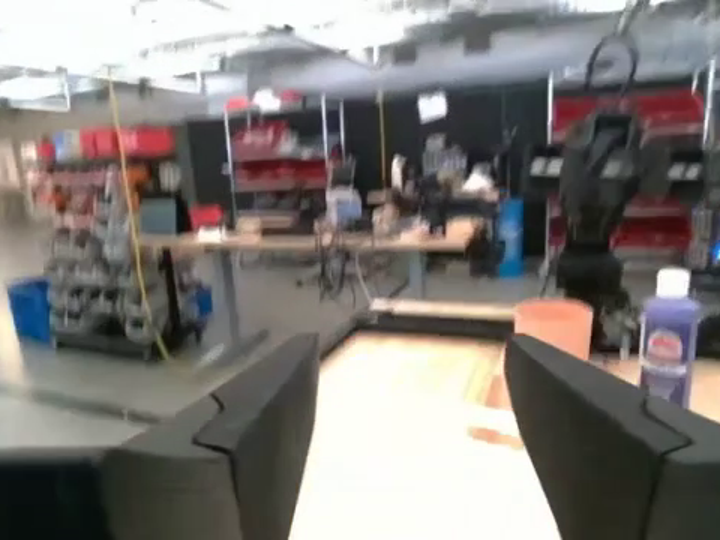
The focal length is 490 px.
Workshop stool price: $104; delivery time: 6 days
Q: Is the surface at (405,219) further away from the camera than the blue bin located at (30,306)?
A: No.
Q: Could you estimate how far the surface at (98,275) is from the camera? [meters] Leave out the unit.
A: 2.98
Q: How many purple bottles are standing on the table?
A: Just one
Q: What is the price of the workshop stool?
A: The workshop stool costs $104.
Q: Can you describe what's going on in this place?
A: This looks like a workshop or robotics lab, seen slightly blurred from between two dark gripper fingers. A brightly lit wooden tabletop in front holds an orange cup and a purple bottle, with a dark robot arm behind them. Further back there are cluttered workbenches and shelves stacked with red and grey bins.
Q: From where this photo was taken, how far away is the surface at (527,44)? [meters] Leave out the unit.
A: 4.52
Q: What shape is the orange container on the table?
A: It is roughly cylindrical, like a cup.
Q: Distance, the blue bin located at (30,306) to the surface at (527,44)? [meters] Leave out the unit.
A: 4.67
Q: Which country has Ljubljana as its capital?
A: Slovenia
